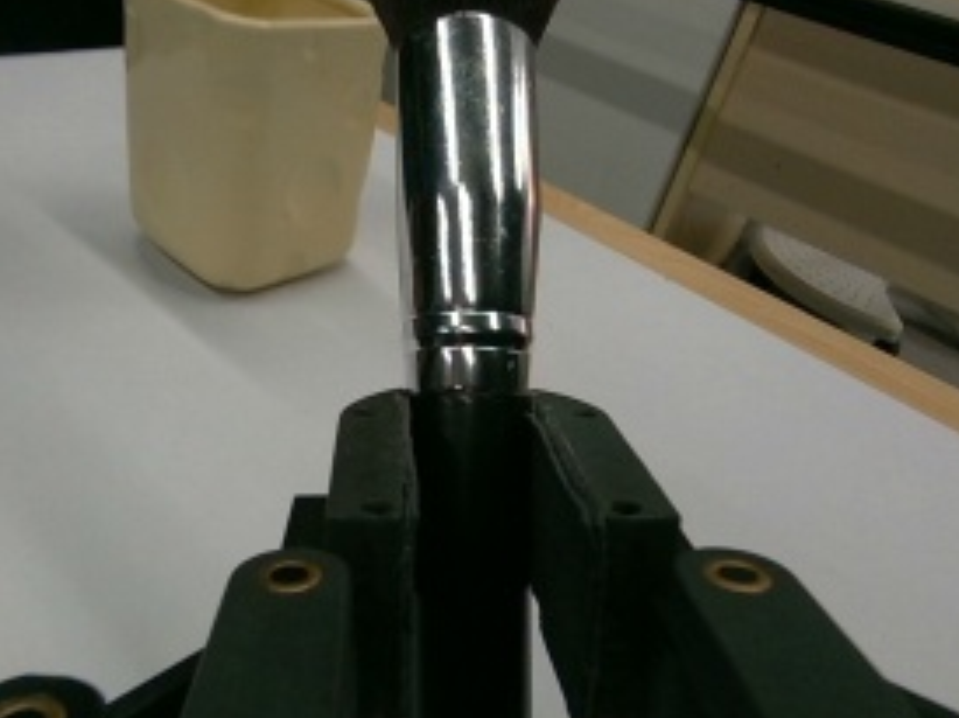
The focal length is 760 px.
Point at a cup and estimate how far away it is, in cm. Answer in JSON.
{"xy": [250, 61], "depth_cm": 25.8}
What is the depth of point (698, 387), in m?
0.335
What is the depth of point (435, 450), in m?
0.086
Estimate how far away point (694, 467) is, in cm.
28.9
